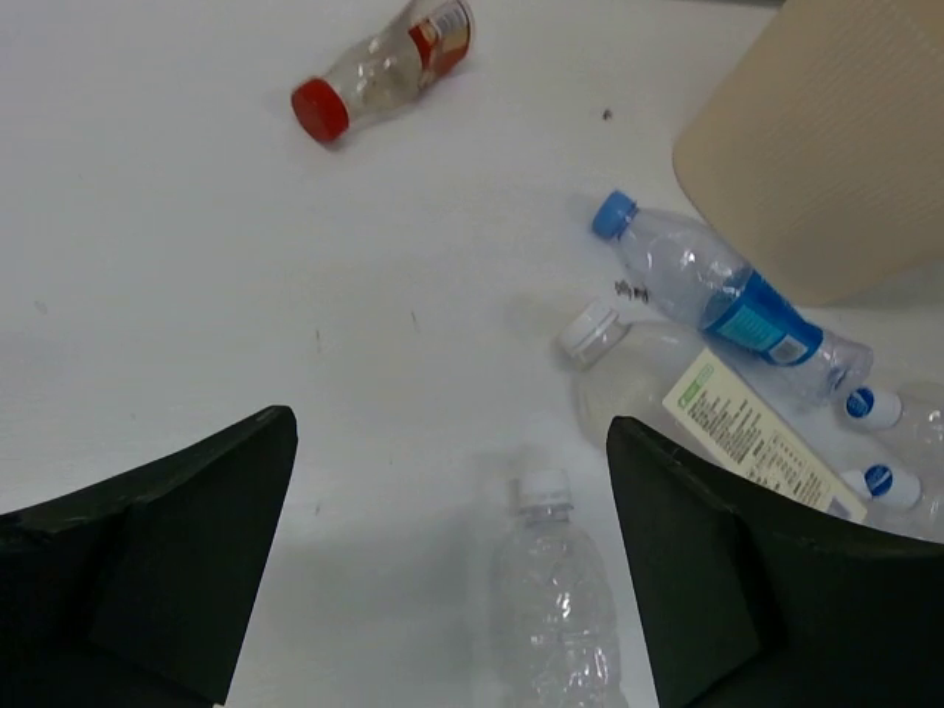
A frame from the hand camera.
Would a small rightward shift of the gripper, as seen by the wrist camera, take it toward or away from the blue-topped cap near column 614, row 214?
toward
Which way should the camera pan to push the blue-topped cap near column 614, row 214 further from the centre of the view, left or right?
left
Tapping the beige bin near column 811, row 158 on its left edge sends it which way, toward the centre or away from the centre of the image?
away from the centre
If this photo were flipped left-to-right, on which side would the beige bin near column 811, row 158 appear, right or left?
left
